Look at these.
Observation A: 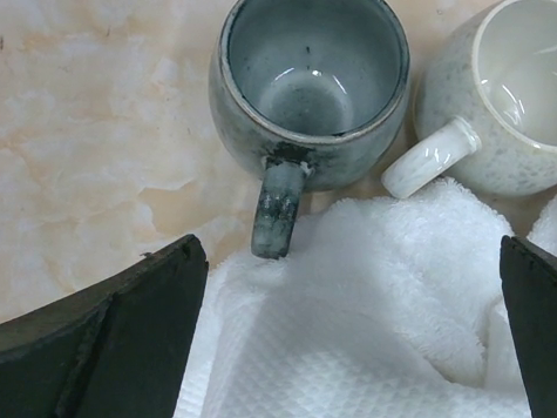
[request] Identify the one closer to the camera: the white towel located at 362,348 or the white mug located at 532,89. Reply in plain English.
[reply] Of the white towel located at 362,348 and the white mug located at 532,89, the shallower in depth is the white towel.
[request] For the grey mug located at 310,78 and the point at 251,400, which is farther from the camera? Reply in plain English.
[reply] Seen from the camera, of the grey mug located at 310,78 and the point at 251,400 the further one is the grey mug located at 310,78.
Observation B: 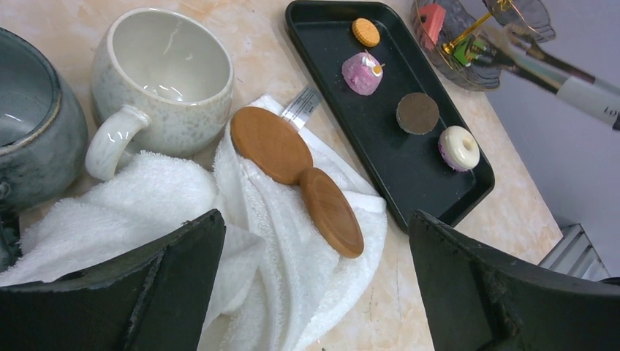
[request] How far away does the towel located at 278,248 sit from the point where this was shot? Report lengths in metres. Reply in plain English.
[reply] The towel located at 278,248 appears at a camera distance of 0.198 m.
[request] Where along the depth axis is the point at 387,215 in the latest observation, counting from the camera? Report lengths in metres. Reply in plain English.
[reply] The distance between the camera and the point at 387,215 in the latest observation comes out to 0.372 m.
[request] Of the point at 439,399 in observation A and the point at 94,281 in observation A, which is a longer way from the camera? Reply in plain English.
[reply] From the camera's viewpoint, the farther of the point at 439,399 in observation A and the point at 94,281 in observation A is the point at 94,281 in observation A.
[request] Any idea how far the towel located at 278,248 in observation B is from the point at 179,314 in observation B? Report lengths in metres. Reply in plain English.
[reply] As the crow flies, the towel located at 278,248 in observation B to the point at 179,314 in observation B is 0.100 m.
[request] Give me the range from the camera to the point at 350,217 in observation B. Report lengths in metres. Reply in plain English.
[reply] The distance between the lens and the point at 350,217 in observation B is 0.307 m.
